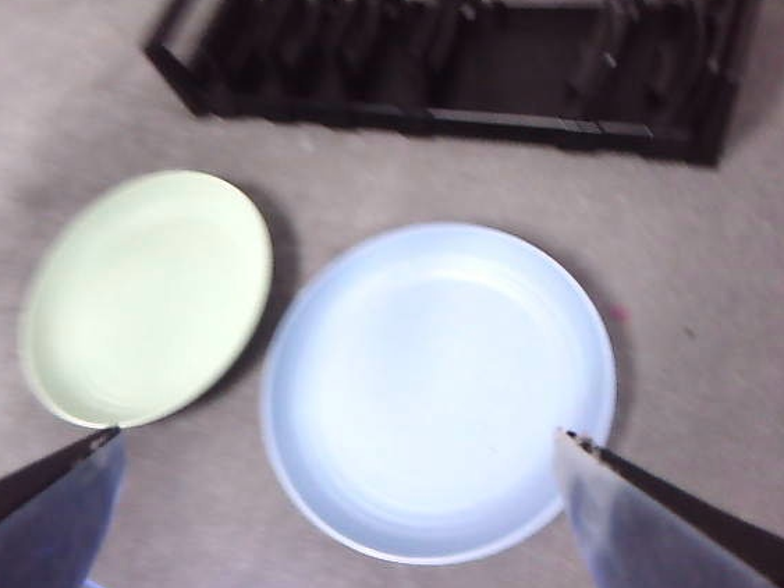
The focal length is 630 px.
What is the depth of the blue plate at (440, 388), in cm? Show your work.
Real size ~ 20.3 cm
Opposite edges: (338, 541), (531, 245)
Size in pixels = sqrt((531 - 338)**2 + (541 - 245)**2) = 353 px
Depth = focal length * real size / size in pixels = 630 * 20.3 / 353 = 36.2 cm
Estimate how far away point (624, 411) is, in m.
0.340
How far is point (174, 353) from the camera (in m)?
0.450
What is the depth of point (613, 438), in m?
0.337
